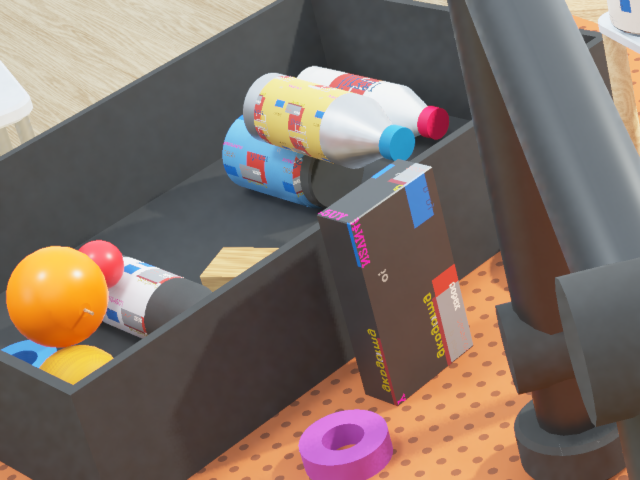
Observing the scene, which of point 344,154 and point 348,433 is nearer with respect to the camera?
point 348,433

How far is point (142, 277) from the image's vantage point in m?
1.49

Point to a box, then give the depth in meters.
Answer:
[396,280], 1.319 meters

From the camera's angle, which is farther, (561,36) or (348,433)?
(348,433)

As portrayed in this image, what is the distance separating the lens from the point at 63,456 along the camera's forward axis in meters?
1.31

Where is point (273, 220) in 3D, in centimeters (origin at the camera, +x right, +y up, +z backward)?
(-4.3, 1.8, -165.3)

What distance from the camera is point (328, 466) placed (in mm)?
1273

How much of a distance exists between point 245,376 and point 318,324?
0.255 feet

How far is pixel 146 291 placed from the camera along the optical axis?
147.2 cm

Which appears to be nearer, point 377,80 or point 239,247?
point 239,247

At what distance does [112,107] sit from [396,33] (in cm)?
28.9

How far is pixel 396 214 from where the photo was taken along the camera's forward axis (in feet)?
4.28

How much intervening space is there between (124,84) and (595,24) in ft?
8.29

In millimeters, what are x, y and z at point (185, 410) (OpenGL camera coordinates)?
(-99, -126, -1315)

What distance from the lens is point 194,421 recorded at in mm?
1323

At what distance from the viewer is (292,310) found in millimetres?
1365

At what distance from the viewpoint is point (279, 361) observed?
4.488 feet

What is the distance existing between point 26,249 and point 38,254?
0.956ft
